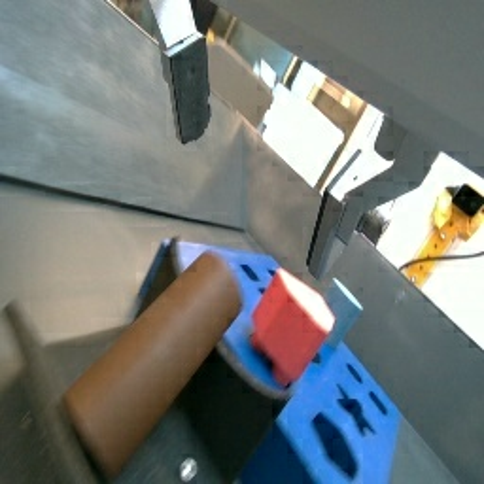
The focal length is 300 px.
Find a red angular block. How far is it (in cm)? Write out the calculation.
Pixel: (292, 320)
Opposite edges: (256, 309), (316, 349)
Size in the image = sqrt((316 - 256)^2 + (349 - 309)^2) = 72 px
Physical size ≈ 5.3 cm
Depth = focal length * physical size / size in the image = 300 * 5.3 / 72 = 22.1 cm
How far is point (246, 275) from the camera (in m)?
0.37
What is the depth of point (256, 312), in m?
0.25
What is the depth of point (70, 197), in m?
0.32
